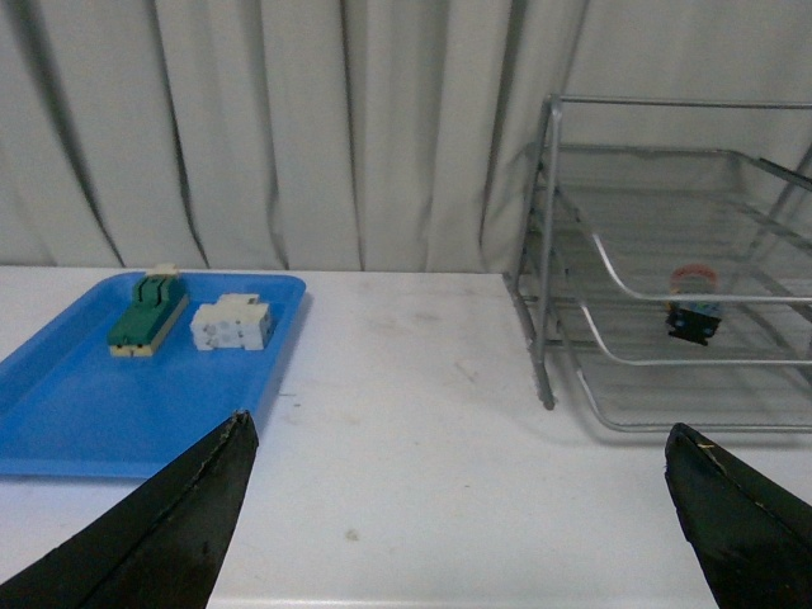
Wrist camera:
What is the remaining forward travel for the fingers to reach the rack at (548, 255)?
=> 390 mm
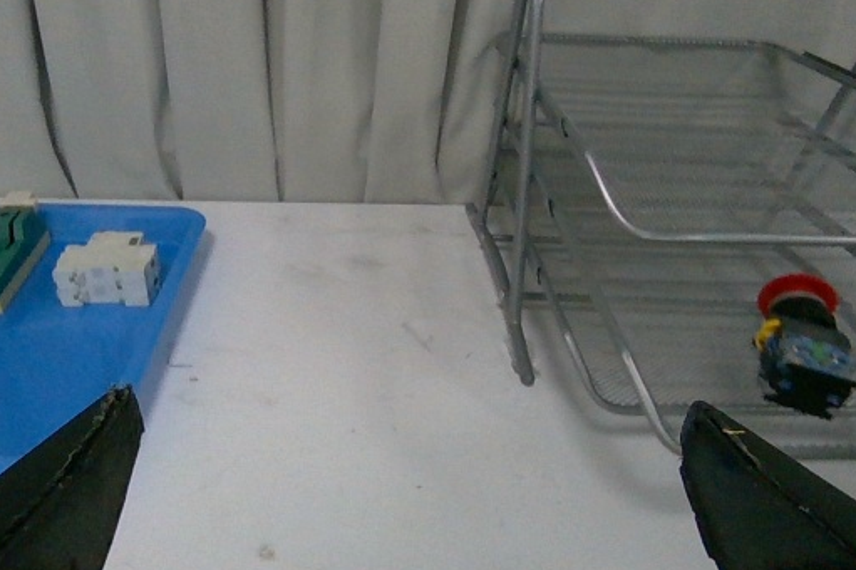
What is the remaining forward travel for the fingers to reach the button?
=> 234 mm
